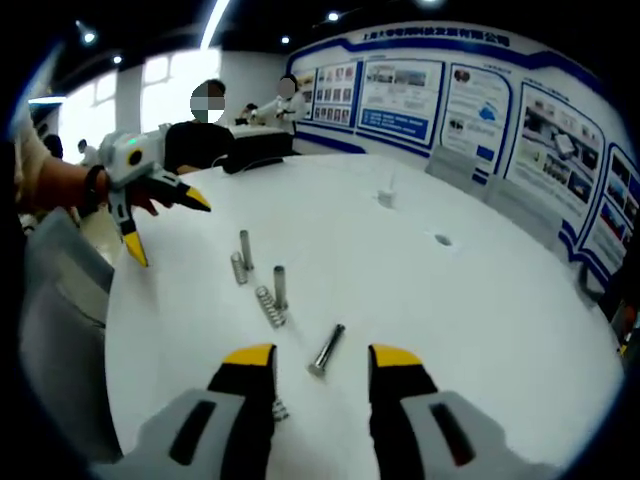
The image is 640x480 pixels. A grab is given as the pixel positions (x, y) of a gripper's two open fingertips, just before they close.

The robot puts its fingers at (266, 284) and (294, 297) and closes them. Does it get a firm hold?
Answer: Yes

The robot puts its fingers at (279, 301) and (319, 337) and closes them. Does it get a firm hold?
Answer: No

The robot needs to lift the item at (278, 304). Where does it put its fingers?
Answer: [[265, 278], [290, 306]]

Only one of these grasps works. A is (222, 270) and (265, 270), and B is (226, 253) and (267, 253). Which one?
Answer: B

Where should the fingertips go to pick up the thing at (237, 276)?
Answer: [[226, 251], [267, 255]]

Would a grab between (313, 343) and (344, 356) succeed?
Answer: Yes

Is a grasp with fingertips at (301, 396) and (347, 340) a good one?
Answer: No

